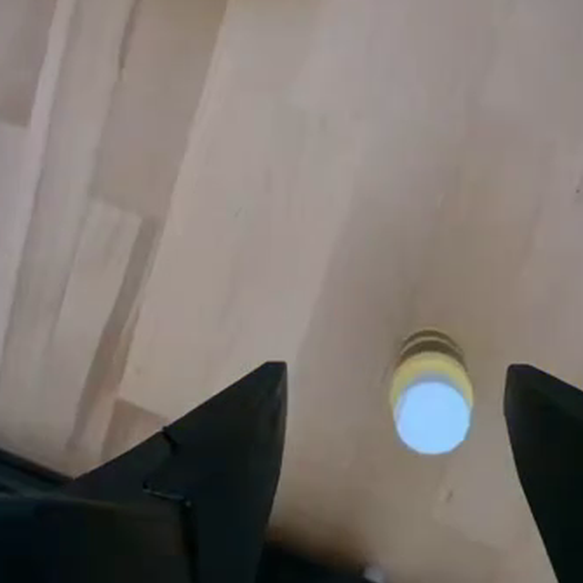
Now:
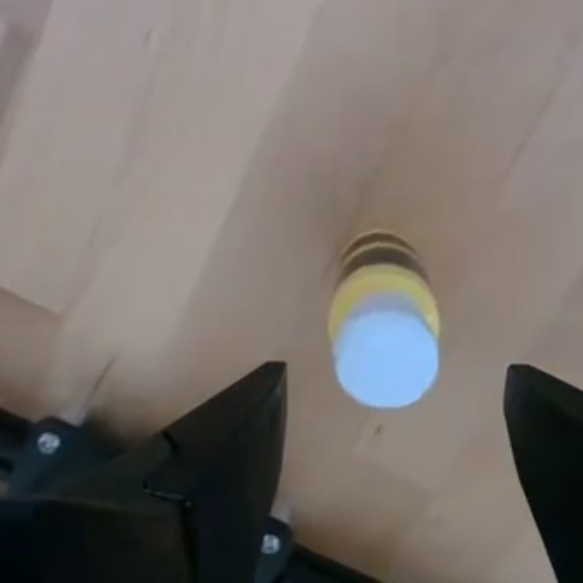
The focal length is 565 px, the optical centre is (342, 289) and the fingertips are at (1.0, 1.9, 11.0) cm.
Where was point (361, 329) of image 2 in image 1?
[411, 397]
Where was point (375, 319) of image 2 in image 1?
[421, 388]
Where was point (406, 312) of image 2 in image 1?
[446, 383]
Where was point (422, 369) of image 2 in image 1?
[458, 422]
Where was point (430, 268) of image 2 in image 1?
[471, 354]
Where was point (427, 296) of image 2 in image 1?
[462, 373]
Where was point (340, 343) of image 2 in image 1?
[397, 410]
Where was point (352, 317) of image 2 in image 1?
[405, 390]
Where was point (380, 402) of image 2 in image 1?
[429, 450]
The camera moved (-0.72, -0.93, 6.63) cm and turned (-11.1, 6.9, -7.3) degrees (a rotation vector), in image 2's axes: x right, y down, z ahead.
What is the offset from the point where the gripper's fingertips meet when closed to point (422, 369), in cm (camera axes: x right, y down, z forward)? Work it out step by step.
In image 1: (458, 422)
Lens distortion: small
With the camera's turn undone = (458, 422) rotated by (11.1, -6.9, 7.3) degrees = (376, 318)
Disparity in y = 318 - 369 = -51 px
Pixels from centre = 318 - 289 = 29 px
Depth = (focal length · move down - pixels from centre · move ahead) / disparity = (565 · (-0.93) - 29 · 6.63) / (-51) = (-525.45 - 192.27) / (-51) = -717.72 / (-51) = 14.1 cm
Right of the camera = (x - centre x) · depth / focal length = (422 - 342) · 14.1 / 565 = 2.0 cm
Down from the camera = (y - centre y) · depth / focal length = (369 - 289) · 14.1 / 565 = 2.0 cm
Offset = (right, down, depth) - fingertips = (2.0, 2.0, 14.1) - (1.0, 1.9, 11.0) = (1.0, 0.1, 3.1) cm
Between the fingers? no
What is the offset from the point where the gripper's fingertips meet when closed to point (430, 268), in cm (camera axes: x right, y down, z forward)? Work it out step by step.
In image 1: (471, 354)
Lens distortion: small
With the camera's turn undone = (471, 354) rotated by (11.1, -6.9, 7.3) degrees = (398, 255)
Disparity in x = 398 - 430 = -32 px
Pixels from centre = 398 - 342 = 56 px
Depth = (focal length · move right - pixels from centre · move ahead) / disparity = (565 · (-0.72) - 56 · 6.63) / (-32) = (-406.8 - 371.28) / (-32) = -778.08 / (-32) = 24.3 cm
Right of the camera = (x - centre x) · depth / focal length = (430 - 342) · 24.3 / 565 = 3.8 cm
Down from the camera = (y - centre y) · depth / focal length = (268 - 289) · 24.3 / 565 = -0.9 cm
Offset = (right, down, depth) - fingertips = (3.8, -0.9, 24.3) - (1.0, 1.9, 11.0) = (2.8, -2.8, 13.3) cm
Between the fingers? no
